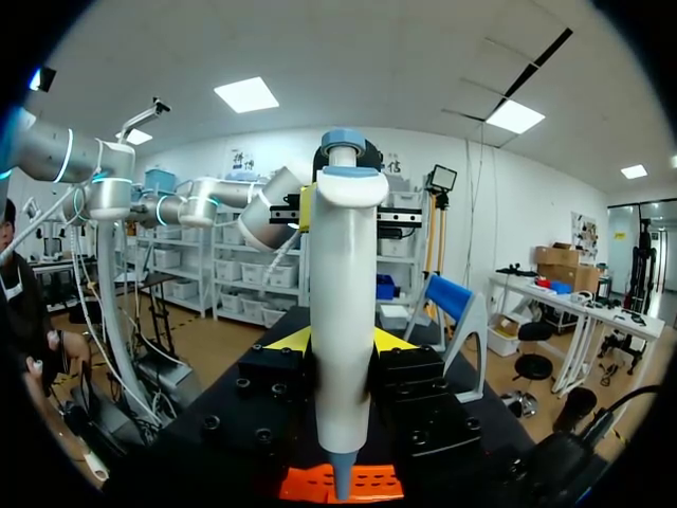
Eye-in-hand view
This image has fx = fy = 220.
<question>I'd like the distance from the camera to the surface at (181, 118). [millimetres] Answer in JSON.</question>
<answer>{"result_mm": 2066}</answer>
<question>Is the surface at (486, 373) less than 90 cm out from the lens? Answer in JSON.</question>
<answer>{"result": false}</answer>
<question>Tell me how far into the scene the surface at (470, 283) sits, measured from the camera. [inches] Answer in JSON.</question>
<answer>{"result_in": 103.6}</answer>
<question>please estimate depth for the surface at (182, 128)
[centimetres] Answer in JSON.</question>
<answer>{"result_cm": 235.8}</answer>
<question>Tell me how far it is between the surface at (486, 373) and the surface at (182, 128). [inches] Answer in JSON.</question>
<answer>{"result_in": 190.2}</answer>
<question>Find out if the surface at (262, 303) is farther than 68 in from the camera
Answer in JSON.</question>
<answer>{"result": true}</answer>
